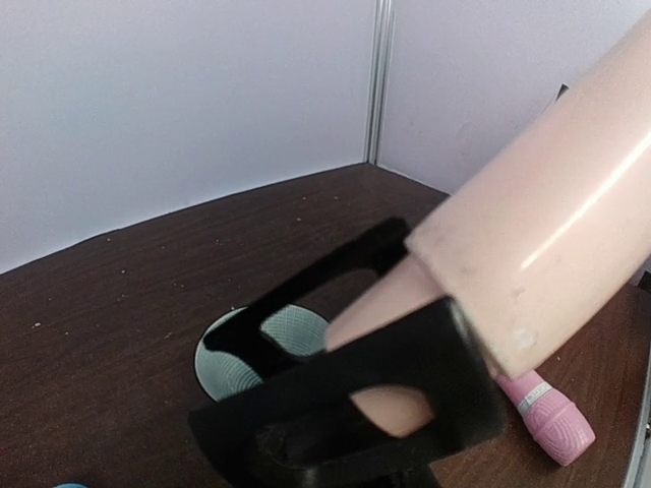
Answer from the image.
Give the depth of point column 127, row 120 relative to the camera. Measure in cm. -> about 45.5 centimetres
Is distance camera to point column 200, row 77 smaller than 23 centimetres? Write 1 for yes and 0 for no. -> 0
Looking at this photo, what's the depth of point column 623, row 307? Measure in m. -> about 0.386 metres
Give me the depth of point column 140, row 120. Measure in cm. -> about 47.1 centimetres
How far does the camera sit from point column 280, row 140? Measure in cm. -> about 67.6 centimetres
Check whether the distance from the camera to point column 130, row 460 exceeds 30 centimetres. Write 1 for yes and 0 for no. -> 0
